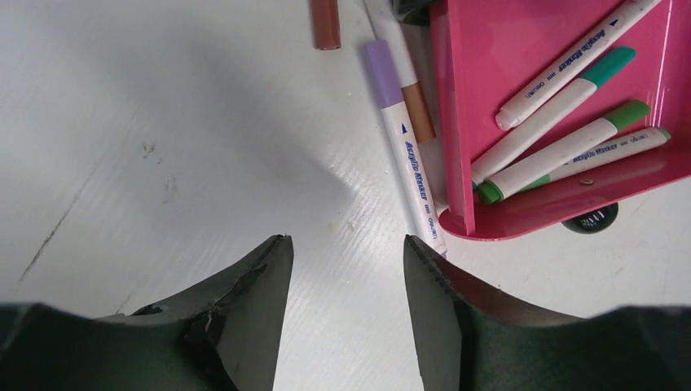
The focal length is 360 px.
The brown-capped marker at 417,110 lies roughly 7.7 cm from the fingertips.
In camera coordinates, the purple-capped marker at 404,155 has a depth of 18.0 cm.
I need to move sideways to line up with the purple-capped marker at 404,155, and the move is 2.9 cm right.
